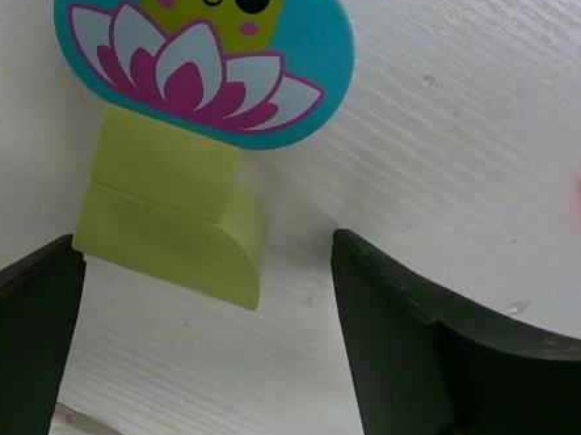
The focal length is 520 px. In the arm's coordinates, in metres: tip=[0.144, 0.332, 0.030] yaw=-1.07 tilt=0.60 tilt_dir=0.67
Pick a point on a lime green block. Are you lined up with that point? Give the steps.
Lime green block: pixel (175, 168)
Where the gripper would land if it went straight down: (207, 242)
Gap right in the image ≈ -0.003 m
Gap up in the image ≈ 0.029 m
Image right, in the arm's axes = (cos(yaw), sin(yaw)) = (cos(-1.07), sin(-1.07)) = (0.480, -0.877)
Image up, in the arm's axes = (-sin(yaw), cos(yaw)) = (0.877, 0.480)
Move = gap right · image right + gap up · image up = -0.003 · (0.480, -0.877) + 0.029 · (0.877, 0.480) = (0.024, 0.017) m
Goal = tip + move = (0.144, 0.332) + (0.024, 0.017) = (0.168, 0.349) m
Length of the move = √(0.024² + 0.017²) = 0.029 m
Lined up (within 0.02 m)? 0.029 ≥ 0.02, so no
